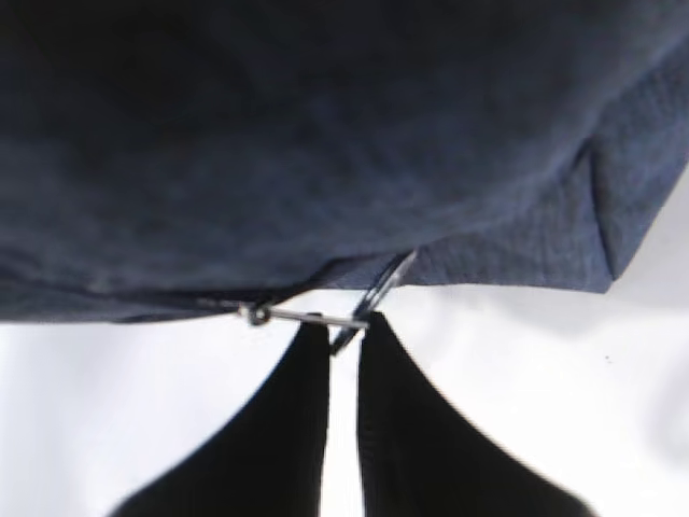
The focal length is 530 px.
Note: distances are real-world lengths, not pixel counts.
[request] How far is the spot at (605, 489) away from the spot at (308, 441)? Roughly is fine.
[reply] 11 centimetres
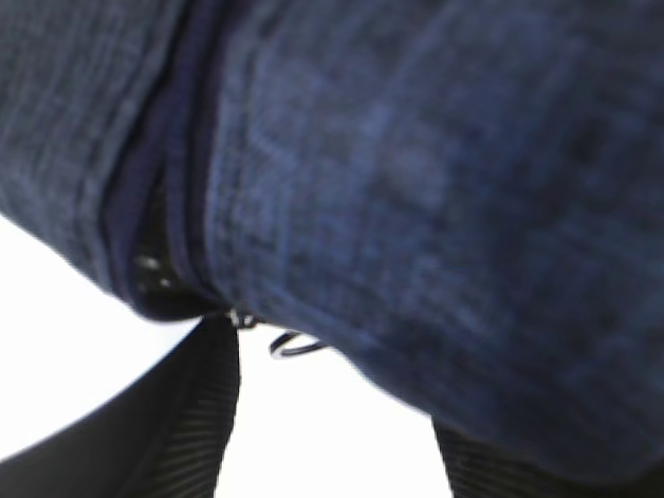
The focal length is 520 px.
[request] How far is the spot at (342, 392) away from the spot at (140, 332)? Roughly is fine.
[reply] 13 centimetres
